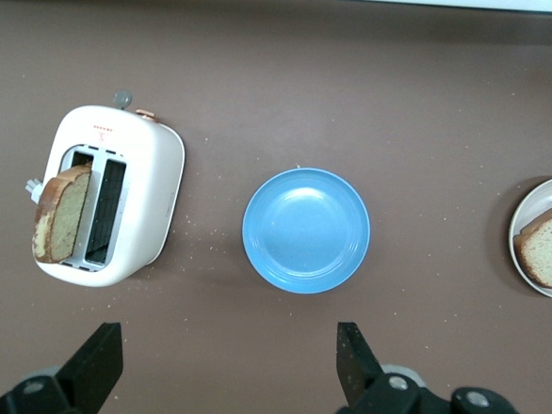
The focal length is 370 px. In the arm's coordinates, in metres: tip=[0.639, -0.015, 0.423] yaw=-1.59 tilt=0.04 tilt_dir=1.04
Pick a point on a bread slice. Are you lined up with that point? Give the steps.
Bread slice: pixel (65, 190)
Where the gripper would land: (257, 213)
Gap right in the picture ≈ -0.197 m
Gap up in the picture ≈ 0.052 m
Picture right, in the arm's axes = (cos(yaw), sin(yaw)) = (cos(-1.59), sin(-1.59)) = (-0.019, -1.000)
Picture up, in the arm's axes = (-sin(yaw), cos(yaw)) = (1.000, -0.019)
Move = gap right × picture right + gap up × picture up = -0.197 × (-0.019, -1.000) + 0.052 × (1.000, -0.019) = (0.056, 0.196) m
New position = tip + move = (0.639, -0.015) + (0.056, 0.196) = (0.695, 0.181) m
Length of the move = √(0.056² + 0.196²) = 0.204 m
Lined up (within 0.02 m)? 0.204 ≥ 0.02, so no
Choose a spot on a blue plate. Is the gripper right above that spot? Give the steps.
Blue plate: pixel (305, 223)
Where the gripper would land: (257, 213)
Gap right in the picture ≈ 0.076 m
Gap up in the picture ≈ -0.019 m
Picture right, in the arm's axes = (cos(yaw), sin(yaw)) = (cos(-1.59), sin(-1.59)) = (-0.019, -1.000)
Picture up, in the arm's axes = (-sin(yaw), cos(yaw)) = (1.000, -0.019)
Move = gap right × picture right + gap up × picture up = 0.076 × (-0.019, -1.000) + (-0.019) × (1.000, -0.019) = (-0.020, -0.076) m
New position = tip + move = (0.639, -0.015) + (-0.020, -0.076) = (0.619, -0.091) m
Length of the move = √((-0.020)² + (-0.076)²) = 0.079 m
Lined up (within 0.02 m)? 0.079 ≥ 0.02, so no
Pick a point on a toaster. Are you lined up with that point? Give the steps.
Toaster: pixel (134, 154)
Where the gripper would land: (257, 213)
Gap right in the picture ≈ -0.141 m
Gap up in the picture ≈ 0.090 m
Picture right, in the arm's axes = (cos(yaw), sin(yaw)) = (cos(-1.59), sin(-1.59)) = (-0.019, -1.000)
Picture up, in the arm's axes = (-sin(yaw), cos(yaw)) = (1.000, -0.019)
Move = gap right × picture right + gap up × picture up = -0.141 × (-0.019, -1.000) + 0.090 × (1.000, -0.019) = (0.093, 0.139) m
New position = tip + move = (0.639, -0.015) + (0.093, 0.139) = (0.732, 0.124) m
Length of the move = √(0.093² + 0.139²) = 0.167 m
Lined up (within 0.02 m)? 0.167 ≥ 0.02, so no
